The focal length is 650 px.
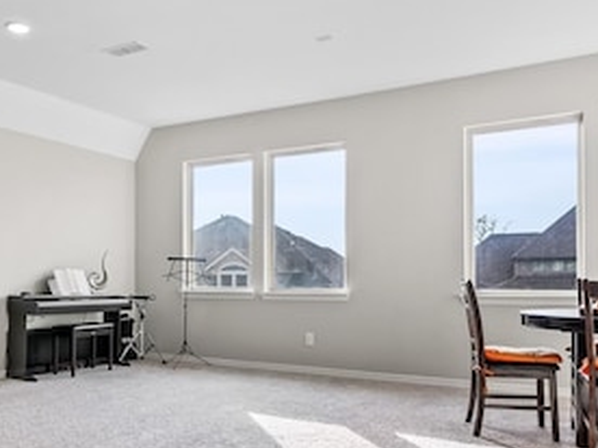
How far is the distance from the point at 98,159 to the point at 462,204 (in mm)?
3851

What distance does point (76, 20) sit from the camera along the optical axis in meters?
4.52

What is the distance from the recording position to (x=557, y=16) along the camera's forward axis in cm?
505

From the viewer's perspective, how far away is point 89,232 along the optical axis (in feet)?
22.9

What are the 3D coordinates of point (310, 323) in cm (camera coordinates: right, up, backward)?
(9, -102, -669)

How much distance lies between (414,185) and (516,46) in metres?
1.40

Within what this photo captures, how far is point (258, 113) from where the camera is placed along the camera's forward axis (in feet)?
23.8

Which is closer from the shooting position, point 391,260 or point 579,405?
point 579,405

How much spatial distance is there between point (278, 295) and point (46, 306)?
2.40m

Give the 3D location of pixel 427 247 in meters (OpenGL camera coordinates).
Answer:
(1.12, -0.24, -6.28)

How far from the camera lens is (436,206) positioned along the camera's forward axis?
6294 millimetres

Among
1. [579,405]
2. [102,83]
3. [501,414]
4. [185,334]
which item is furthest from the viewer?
[185,334]

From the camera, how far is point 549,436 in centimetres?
421

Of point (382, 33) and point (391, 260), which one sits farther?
point (391, 260)

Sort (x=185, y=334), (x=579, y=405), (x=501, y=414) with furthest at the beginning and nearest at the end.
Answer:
(x=185, y=334) > (x=501, y=414) > (x=579, y=405)

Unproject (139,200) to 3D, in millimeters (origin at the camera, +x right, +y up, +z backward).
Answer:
(-1942, 286, -7764)

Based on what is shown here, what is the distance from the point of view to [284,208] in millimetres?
7090

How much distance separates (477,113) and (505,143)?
36 centimetres

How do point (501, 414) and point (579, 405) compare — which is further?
point (501, 414)

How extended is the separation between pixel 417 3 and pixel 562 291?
2696 millimetres

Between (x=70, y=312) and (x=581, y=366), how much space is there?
440cm

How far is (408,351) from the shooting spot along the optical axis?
20.4ft

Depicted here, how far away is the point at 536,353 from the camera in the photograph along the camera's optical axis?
418 centimetres
